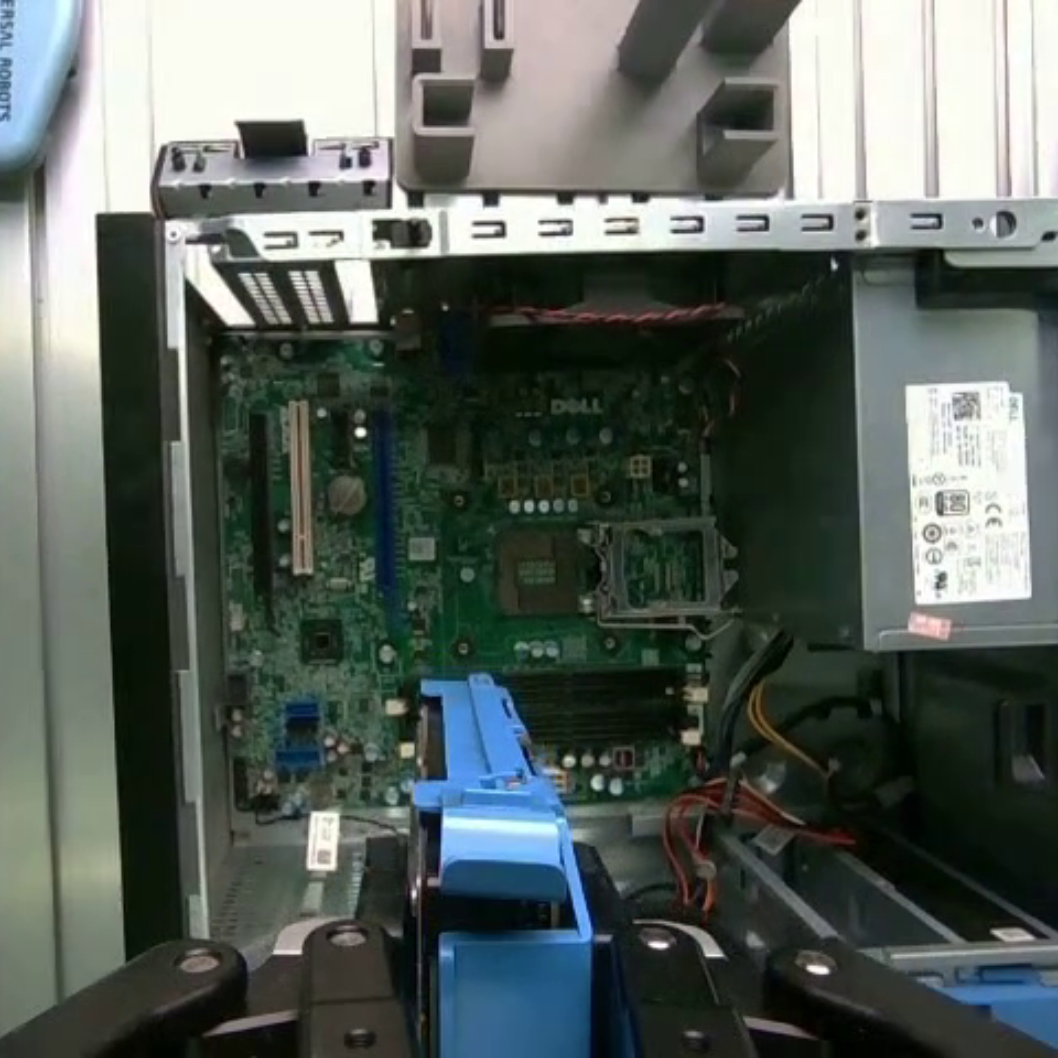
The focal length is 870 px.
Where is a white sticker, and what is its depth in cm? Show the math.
Location: (964, 428)
Edges: (962, 383), (974, 603)
Size in the image = √((974 − 962)² + (603 − 383)²) = 220 px
Physical size ≈ 7.8 cm
Depth = focal length × physical size / size in the image = 870 × 7.8 / 220 = 30.8 cm
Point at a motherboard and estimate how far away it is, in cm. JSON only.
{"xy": [428, 519], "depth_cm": 44.7}
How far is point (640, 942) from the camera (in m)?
0.110
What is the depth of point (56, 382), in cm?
45.8
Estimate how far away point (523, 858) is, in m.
0.115
